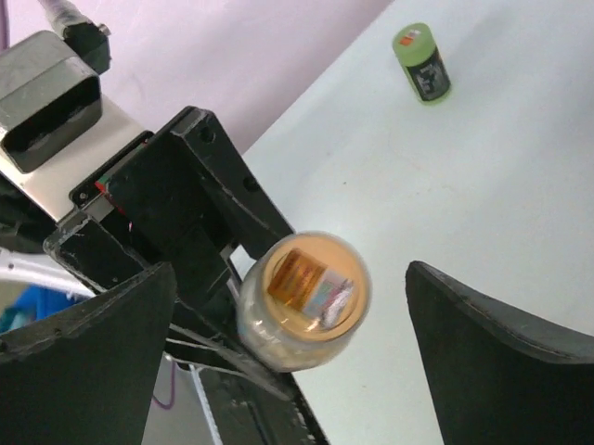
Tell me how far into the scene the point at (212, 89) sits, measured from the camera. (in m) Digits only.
0.727
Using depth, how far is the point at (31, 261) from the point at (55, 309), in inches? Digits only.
16.9
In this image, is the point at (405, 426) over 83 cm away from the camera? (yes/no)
No.
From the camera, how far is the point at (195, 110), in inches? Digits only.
7.4
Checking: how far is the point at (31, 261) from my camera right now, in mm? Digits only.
449
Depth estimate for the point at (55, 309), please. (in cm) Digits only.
81.0
